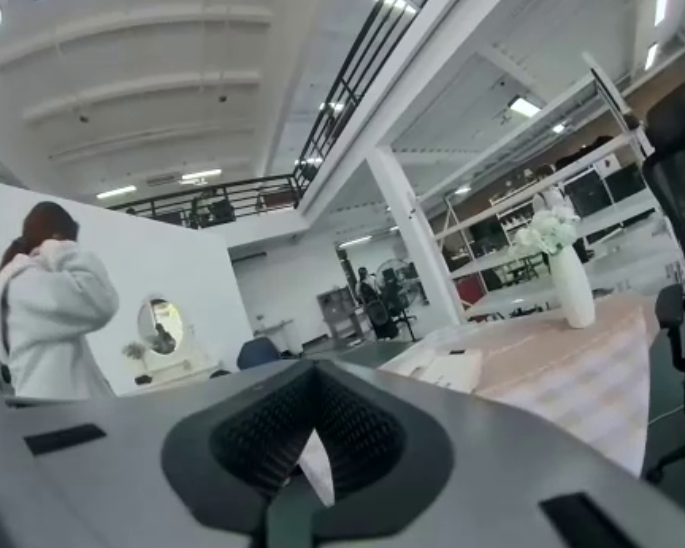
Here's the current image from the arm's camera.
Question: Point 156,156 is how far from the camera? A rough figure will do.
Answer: 451 cm

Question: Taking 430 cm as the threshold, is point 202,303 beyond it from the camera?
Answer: No

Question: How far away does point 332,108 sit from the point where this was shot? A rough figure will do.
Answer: 310 cm

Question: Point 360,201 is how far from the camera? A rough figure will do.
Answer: 460 cm

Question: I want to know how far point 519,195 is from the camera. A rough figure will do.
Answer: 150 cm

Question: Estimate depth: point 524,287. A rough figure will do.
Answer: 215 cm

